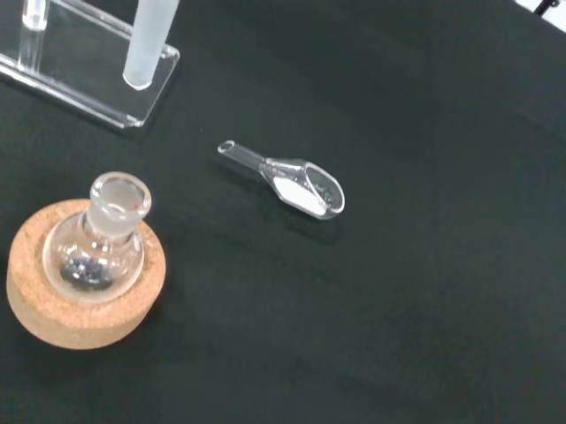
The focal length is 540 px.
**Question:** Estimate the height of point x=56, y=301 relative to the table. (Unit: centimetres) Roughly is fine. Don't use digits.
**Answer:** Three centimetres.

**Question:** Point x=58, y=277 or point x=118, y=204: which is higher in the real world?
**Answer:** Point x=118, y=204.

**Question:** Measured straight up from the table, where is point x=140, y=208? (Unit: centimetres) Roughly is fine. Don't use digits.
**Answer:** Nine centimetres.

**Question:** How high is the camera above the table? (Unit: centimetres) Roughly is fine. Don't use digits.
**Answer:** Thirty centimetres.

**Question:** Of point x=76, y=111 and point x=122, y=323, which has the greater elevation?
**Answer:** Point x=122, y=323.

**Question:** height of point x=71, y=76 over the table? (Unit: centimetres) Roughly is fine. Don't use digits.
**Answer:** Zero centimetres.

